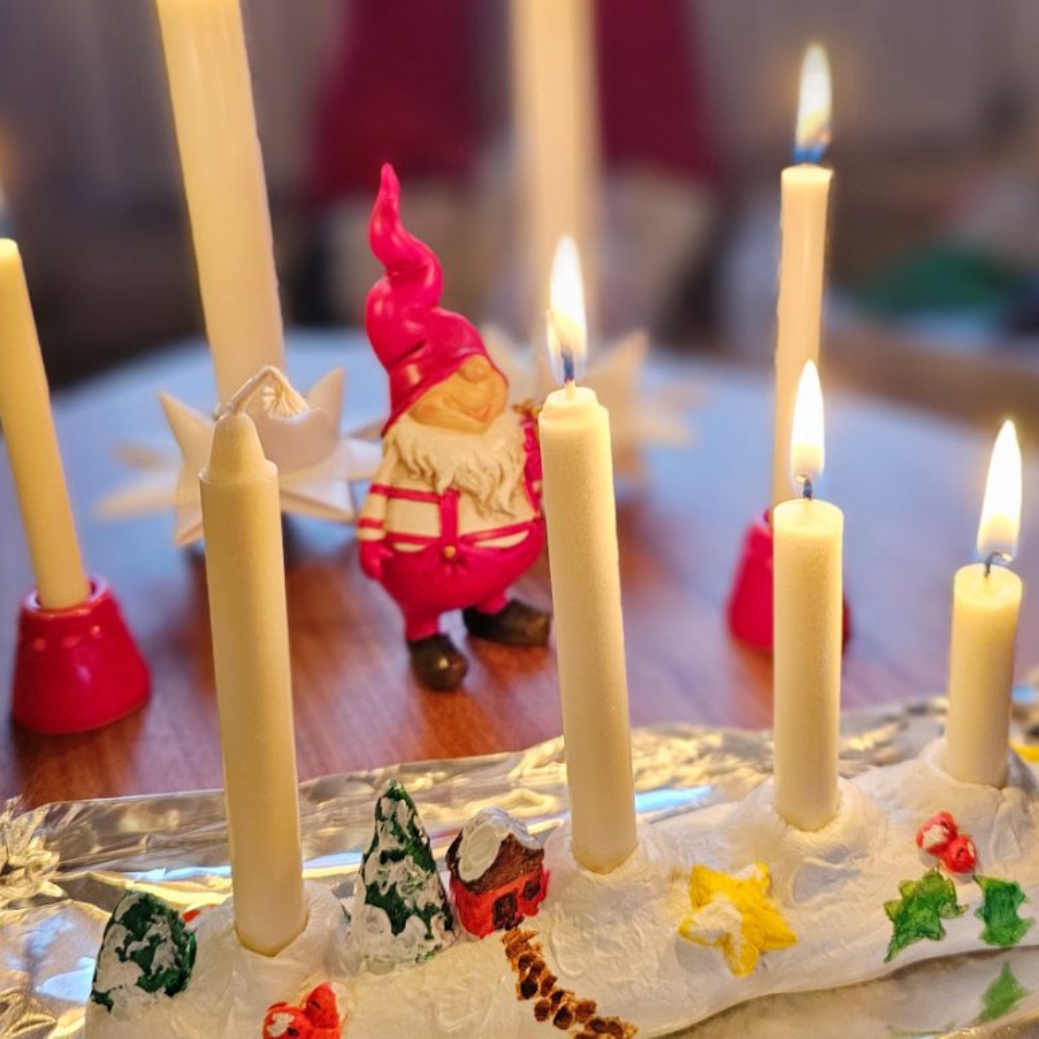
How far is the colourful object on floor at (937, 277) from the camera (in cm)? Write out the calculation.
Edge pixels: (855, 287), (1021, 280)
Real size ≈ 23.6 cm
Apparent size = √((1021 - 855)² + (287 - 280)²) = 166 px
Focal length ≈ 1460 px
Depth = focal length · real size / apparent size = 1460 · 23.6 / 166 = 207.6 cm
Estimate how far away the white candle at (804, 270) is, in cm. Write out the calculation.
Edge pixels: (807, 48), (792, 493)
Real size ≈ 19.3 cm
Apparent size = √((807 - 792)² + (493 - 48)²) = 445 px
Depth = focal length · real size / apparent size = 1460 · 19.3 / 445 = 63.3 cm
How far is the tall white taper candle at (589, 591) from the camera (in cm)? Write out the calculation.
Edge pixels: (561, 239), (605, 871)
Real size ≈ 20.9 cm
Apparent size = √((605 - 561)² + (871 - 239)²) = 634 px
Depth = focal length · real size / apparent size = 1460 · 20.9 / 634 = 48.1 cm
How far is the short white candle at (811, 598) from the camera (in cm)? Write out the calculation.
Edge pixels: (808, 362), (805, 831)
Real size ≈ 16.0 cm
Apparent size = √((808 - 805)² + (831 - 362)²) = 469 px
Depth = focal length · real size / apparent size = 1460 · 16.0 / 469 = 49.8 cm
